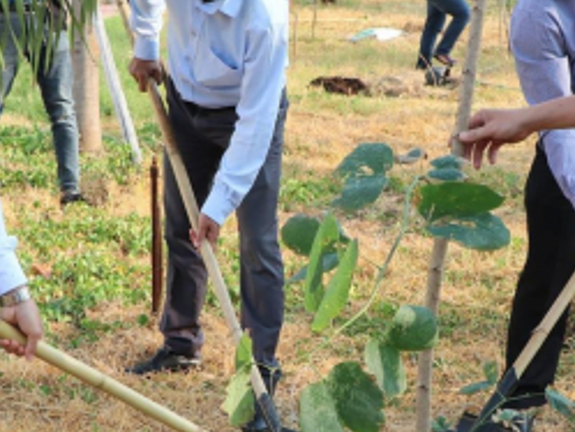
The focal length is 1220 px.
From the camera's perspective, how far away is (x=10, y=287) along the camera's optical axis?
9.31 ft

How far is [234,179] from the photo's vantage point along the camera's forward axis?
386 centimetres

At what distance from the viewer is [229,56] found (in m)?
4.05

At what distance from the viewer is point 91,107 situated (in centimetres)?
812

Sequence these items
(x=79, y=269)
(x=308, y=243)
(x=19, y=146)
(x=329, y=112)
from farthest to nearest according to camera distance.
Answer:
1. (x=329, y=112)
2. (x=19, y=146)
3. (x=79, y=269)
4. (x=308, y=243)

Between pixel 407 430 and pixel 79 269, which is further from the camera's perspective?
pixel 79 269

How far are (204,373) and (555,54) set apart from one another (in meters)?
1.82

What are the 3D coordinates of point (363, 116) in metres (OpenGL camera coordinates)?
(0.62, 0.80, -9.92)

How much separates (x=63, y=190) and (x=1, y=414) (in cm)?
295

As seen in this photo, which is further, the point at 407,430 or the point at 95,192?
the point at 95,192

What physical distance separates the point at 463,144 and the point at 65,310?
3.10m

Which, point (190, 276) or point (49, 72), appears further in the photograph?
point (49, 72)

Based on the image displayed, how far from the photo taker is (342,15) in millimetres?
18304

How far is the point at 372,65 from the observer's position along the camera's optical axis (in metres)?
12.7

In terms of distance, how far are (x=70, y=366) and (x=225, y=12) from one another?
1.49 metres

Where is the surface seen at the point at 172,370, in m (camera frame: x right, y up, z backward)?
(-0.43, -0.59, -4.61)

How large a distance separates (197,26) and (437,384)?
5.21ft

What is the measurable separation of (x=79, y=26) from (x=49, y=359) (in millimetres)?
2661

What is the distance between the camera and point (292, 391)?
14.8 ft

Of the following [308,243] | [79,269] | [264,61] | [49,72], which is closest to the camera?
[308,243]

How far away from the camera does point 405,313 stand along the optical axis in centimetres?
238

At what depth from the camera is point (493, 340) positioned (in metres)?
4.97

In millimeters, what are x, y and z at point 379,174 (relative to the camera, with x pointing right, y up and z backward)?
(186, 83, -2454)
